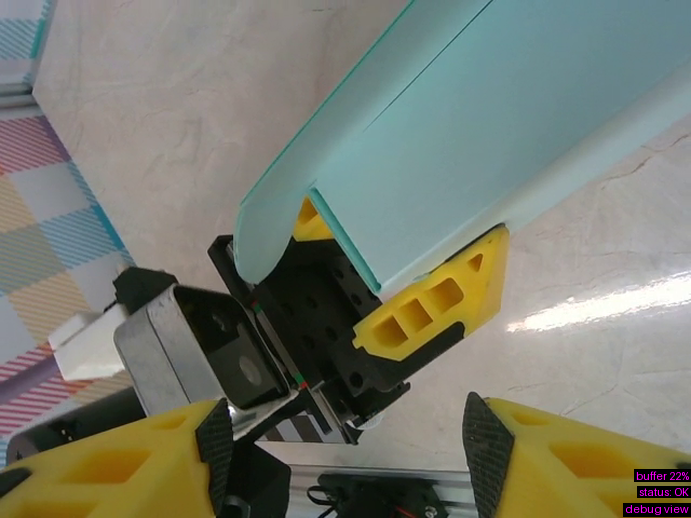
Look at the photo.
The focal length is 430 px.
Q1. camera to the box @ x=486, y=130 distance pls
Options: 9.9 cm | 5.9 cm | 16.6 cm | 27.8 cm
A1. 9.9 cm

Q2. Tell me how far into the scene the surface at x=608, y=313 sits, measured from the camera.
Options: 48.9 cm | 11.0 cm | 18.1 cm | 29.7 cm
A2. 29.7 cm

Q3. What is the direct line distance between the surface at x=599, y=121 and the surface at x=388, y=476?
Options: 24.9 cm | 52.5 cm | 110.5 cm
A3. 52.5 cm

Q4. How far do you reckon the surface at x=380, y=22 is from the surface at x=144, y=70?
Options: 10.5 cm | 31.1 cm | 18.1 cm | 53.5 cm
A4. 31.1 cm

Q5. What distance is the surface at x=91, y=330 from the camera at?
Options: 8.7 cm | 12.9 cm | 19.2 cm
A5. 12.9 cm

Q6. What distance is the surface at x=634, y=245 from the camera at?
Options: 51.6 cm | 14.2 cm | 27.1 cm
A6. 27.1 cm

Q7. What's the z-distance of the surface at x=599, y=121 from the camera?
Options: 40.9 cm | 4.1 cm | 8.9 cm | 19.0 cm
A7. 8.9 cm

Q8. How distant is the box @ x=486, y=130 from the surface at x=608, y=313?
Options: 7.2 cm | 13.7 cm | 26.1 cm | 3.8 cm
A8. 26.1 cm

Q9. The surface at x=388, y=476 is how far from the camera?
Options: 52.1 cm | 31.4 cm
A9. 52.1 cm

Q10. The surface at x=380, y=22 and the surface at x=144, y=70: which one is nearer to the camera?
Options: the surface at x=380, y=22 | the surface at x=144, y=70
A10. the surface at x=380, y=22

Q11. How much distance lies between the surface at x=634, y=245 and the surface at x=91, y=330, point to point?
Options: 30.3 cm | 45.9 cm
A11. 30.3 cm

